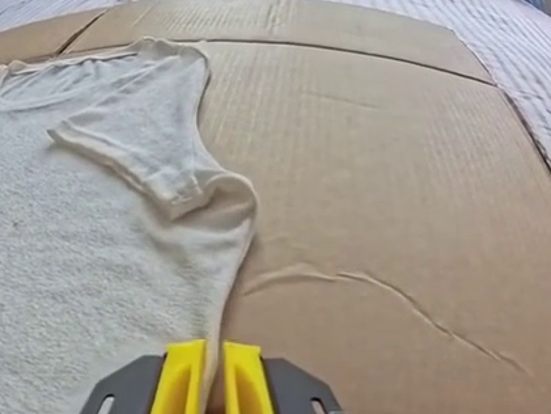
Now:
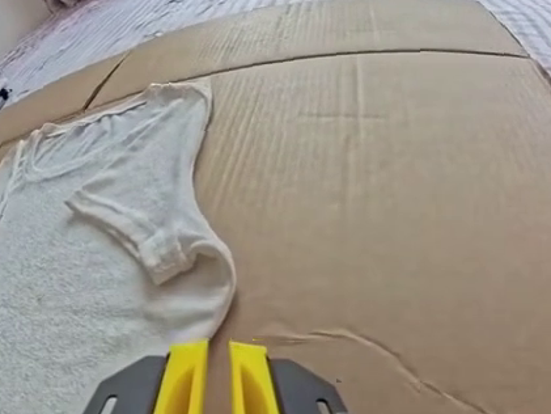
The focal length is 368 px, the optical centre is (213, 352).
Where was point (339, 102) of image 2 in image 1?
[336, 88]
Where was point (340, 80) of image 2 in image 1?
[336, 70]
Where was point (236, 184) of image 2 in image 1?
[243, 137]
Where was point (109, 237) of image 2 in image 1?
[103, 168]
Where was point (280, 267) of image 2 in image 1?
[298, 215]
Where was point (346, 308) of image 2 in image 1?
[363, 256]
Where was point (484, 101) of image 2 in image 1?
[461, 113]
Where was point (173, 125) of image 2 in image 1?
[170, 76]
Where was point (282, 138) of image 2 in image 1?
[285, 107]
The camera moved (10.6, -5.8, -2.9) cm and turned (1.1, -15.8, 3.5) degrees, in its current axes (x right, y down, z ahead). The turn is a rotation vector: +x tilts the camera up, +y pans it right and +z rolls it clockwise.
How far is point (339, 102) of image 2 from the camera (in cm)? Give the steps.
Match in image 1: (336, 88)
Lens distortion: too large to triangulate
Depth by eye ≈ 43.2 cm
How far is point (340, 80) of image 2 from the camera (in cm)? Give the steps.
Match in image 1: (336, 70)
Lens distortion: too large to triangulate
Depth by eye ≈ 45.7 cm
